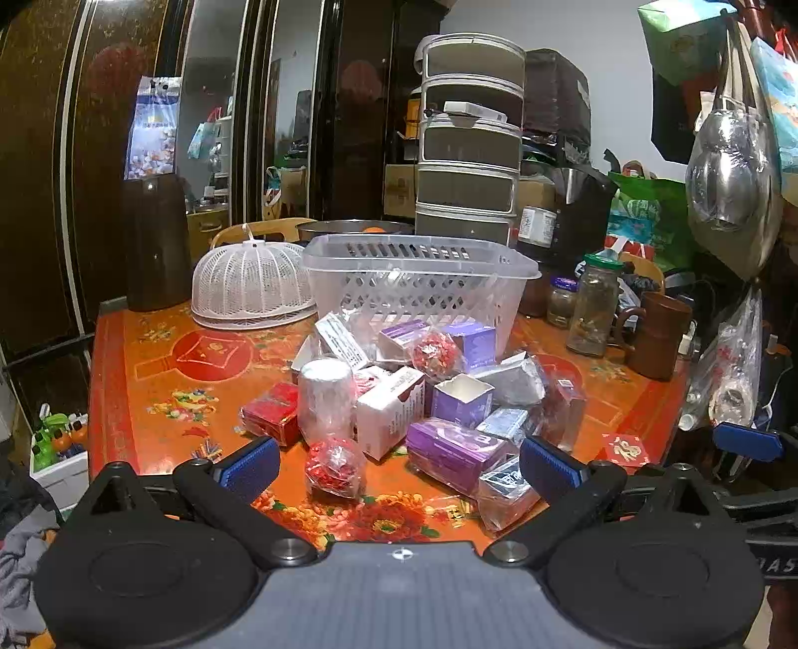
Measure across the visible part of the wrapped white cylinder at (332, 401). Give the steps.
Real size ~ 4.6 cm
Edges: (298, 401), (355, 401)
Size in pixels = 355 - 298 = 57 px
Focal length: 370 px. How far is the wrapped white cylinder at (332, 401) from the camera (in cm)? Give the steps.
Depth = focal length * real size / size in pixels = 370 * 4.6 / 57 = 29.9 cm
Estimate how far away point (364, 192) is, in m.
1.471
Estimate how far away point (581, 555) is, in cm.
5.4
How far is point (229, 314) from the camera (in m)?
0.512
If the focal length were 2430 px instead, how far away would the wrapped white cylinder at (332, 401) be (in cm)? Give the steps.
Depth = focal length * real size / size in pixels = 2430 * 4.6 / 57 = 196.1 cm
